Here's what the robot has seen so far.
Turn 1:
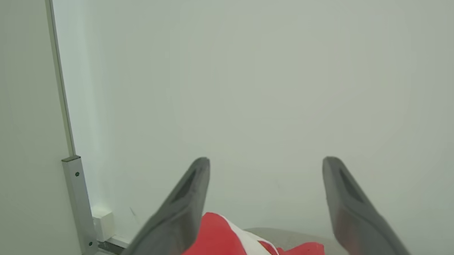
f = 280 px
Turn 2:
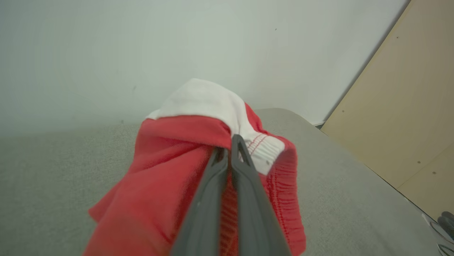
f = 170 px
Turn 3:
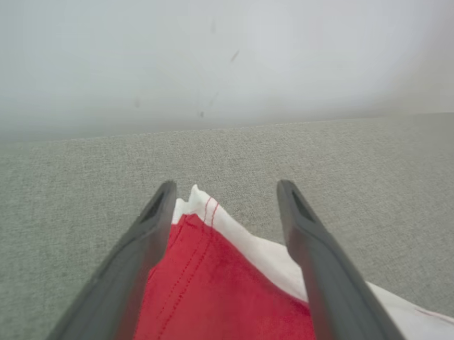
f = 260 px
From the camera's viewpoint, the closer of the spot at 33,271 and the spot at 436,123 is the spot at 33,271.
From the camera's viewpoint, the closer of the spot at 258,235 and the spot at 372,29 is the spot at 258,235.
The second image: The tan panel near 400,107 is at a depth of 80 cm.
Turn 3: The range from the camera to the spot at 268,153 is 23 cm.
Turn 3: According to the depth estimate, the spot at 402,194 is 24 cm from the camera.
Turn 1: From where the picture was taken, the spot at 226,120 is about 68 cm away.
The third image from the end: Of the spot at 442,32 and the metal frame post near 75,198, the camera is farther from the metal frame post near 75,198.
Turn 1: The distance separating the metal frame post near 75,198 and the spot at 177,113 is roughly 41 cm.
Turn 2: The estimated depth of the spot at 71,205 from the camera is 17 cm.
